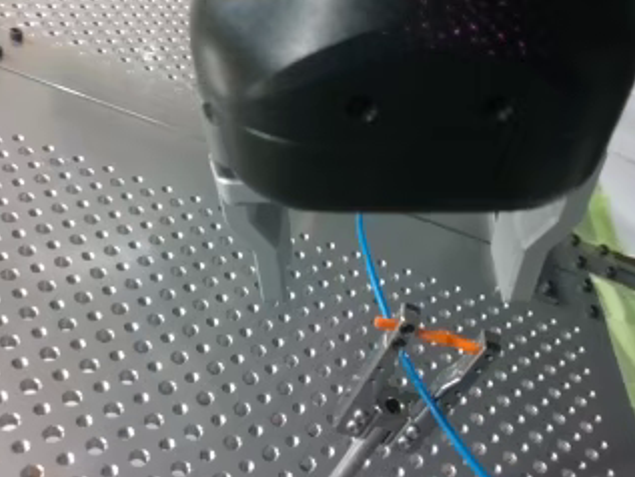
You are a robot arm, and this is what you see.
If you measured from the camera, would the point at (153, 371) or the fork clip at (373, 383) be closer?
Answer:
The fork clip at (373, 383), by the look of it.
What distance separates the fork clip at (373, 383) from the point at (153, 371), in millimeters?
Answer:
It comes to 170 millimeters.
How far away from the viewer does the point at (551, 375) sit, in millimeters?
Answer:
It's 413 millimeters away.
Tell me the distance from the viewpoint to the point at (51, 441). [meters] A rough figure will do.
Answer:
Roughly 0.29 meters.
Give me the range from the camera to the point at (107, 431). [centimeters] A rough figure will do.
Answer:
It's about 29 centimeters away.
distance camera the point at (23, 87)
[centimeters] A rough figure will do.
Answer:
Roughly 46 centimeters.
